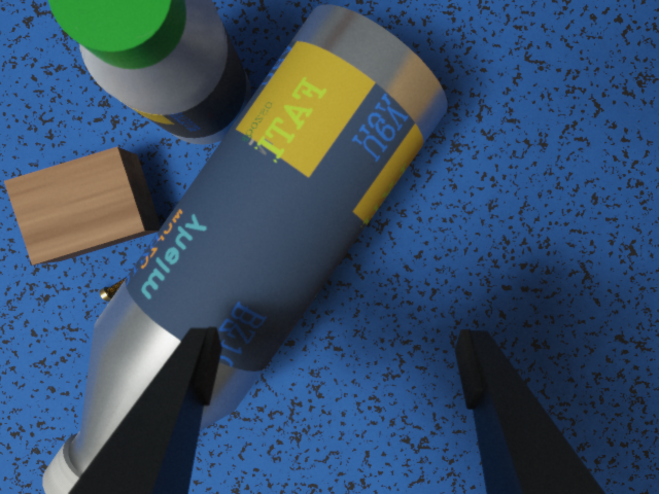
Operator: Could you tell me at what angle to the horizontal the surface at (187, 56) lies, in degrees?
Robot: Around 65°.
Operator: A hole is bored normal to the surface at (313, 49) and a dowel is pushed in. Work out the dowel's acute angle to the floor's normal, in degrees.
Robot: Around 35°.
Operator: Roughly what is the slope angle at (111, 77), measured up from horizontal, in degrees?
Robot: Around 65°.
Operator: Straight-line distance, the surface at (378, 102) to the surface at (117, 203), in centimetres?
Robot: Around 10.9 cm.
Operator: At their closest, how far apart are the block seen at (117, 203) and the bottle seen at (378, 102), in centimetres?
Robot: Around 1.0 cm.
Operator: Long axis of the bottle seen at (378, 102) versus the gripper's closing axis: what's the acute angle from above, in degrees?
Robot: Around 55°.
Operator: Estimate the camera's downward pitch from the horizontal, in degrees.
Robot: Around 87°.
